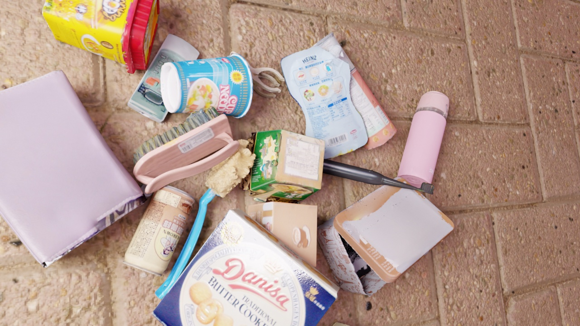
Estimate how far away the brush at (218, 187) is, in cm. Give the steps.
Edge pixels: (250, 149), (154, 292)
Physical size parallel to the image plane: about 25.1 cm
Size in the image = sqrt((250 - 154)^2 + (292 - 149)^2) = 172 px
Focal length: about 420 px
Depth = focal length * physical size / size in the image = 420 * 25.1 / 172 = 61.3 cm
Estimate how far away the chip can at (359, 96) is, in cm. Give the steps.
Edge pixels: (328, 34), (383, 144)
Physical size parallel to the image plane: about 22.4 cm
Size in the image = sqrt((383 - 328)^2 + (144 - 34)^2) = 123 px
Depth = focal length * physical size / size in the image = 420 * 22.4 / 123 = 76.5 cm
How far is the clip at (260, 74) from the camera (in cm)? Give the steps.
Edge pixels: (245, 60), (275, 97)
Physical size parallel to the image plane: about 8.0 cm
Size in the image = sqrt((275 - 245)^2 + (97 - 60)^2) = 48 px
Depth = focal length * physical size / size in the image = 420 * 8.0 / 48 = 70.0 cm
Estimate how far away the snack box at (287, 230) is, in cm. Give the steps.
Edge pixels: (246, 206), (316, 262)
Physical size parallel to the image plane: about 13.8 cm
Size in the image = sqrt((316 - 246)^2 + (262 - 206)^2) = 90 px
Depth = focal length * physical size / size in the image = 420 * 13.8 / 90 = 64.4 cm
